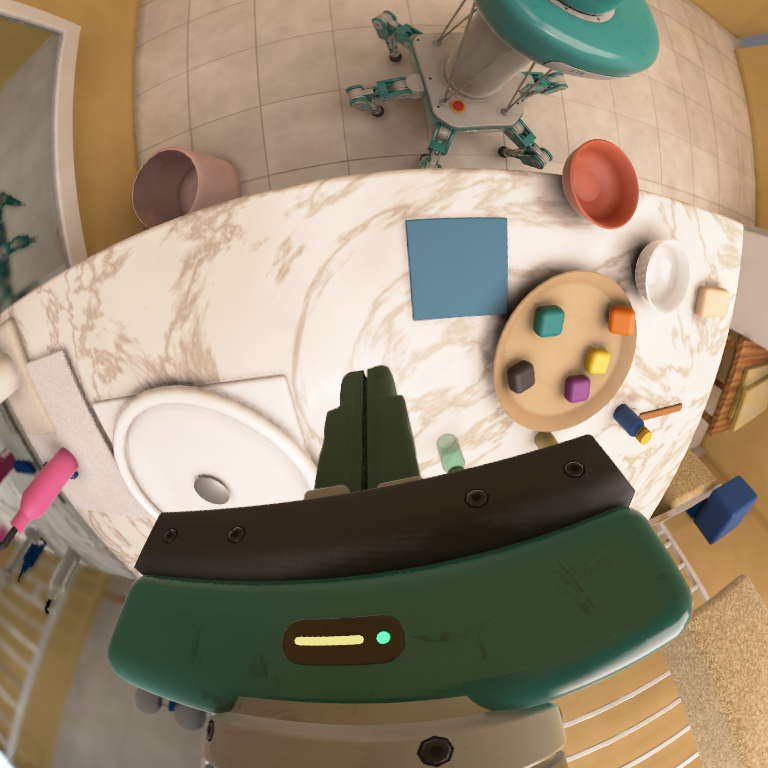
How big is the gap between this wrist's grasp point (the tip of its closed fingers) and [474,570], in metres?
0.114

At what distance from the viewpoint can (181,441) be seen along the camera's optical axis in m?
0.413

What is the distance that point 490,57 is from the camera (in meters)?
0.427

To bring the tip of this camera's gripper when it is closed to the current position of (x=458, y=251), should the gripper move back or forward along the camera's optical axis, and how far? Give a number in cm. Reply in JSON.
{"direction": "forward", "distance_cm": 16.3}

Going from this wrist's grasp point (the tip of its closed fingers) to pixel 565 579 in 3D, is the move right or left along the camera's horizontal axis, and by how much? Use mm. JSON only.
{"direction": "right", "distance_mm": 33}

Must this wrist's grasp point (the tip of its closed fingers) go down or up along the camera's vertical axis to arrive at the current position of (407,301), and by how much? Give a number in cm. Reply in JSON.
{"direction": "up", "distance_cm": 9.0}

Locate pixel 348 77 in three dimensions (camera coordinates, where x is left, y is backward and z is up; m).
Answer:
(0.129, -0.816, 1.116)

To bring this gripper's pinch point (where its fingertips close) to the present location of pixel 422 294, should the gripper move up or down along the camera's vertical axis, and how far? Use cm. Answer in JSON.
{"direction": "up", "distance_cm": 9.6}

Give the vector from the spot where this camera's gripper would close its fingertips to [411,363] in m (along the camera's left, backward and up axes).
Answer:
(-0.038, -0.228, 0.025)

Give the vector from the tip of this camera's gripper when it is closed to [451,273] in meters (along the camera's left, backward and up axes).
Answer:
(-0.078, -0.174, 0.118)

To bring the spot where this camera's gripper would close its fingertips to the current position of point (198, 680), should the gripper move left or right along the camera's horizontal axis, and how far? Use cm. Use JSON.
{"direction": "left", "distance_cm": 2.4}

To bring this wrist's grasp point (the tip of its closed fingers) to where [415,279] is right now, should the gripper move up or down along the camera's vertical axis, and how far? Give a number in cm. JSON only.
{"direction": "up", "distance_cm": 11.0}

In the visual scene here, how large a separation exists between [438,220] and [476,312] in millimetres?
110

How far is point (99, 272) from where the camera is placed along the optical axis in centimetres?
29.4

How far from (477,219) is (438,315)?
11.3cm

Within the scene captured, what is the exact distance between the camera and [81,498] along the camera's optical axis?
484mm

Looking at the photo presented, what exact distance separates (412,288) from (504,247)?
11.1 cm

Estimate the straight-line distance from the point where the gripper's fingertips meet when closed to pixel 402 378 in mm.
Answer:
239

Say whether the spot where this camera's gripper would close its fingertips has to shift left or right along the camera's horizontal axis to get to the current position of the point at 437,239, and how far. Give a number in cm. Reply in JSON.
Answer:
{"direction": "right", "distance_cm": 6.1}

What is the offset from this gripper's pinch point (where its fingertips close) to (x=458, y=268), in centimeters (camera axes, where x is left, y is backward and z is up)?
(-8.5, -17.2, 12.3)
